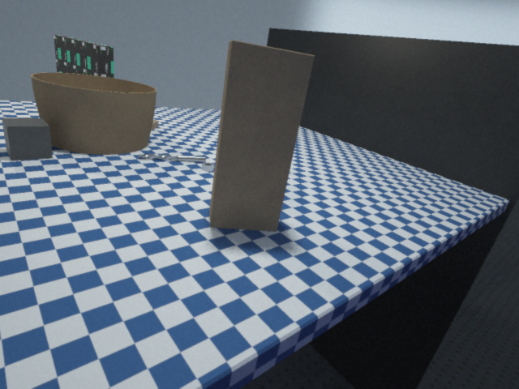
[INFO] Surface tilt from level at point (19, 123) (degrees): 2
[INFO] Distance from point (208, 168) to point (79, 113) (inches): 8.7
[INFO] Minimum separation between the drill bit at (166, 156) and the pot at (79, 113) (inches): 1.2
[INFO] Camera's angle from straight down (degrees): 67
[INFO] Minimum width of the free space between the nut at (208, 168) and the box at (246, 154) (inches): 5.7
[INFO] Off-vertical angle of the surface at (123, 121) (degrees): 7
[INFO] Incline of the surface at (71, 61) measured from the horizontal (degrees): 90
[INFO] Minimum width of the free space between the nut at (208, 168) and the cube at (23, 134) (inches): 9.1
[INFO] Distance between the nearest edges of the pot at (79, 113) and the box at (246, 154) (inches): 9.2
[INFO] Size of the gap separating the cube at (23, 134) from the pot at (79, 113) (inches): 0.3
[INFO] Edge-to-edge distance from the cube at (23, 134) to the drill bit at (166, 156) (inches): 5.0
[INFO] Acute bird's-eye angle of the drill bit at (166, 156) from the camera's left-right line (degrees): 20
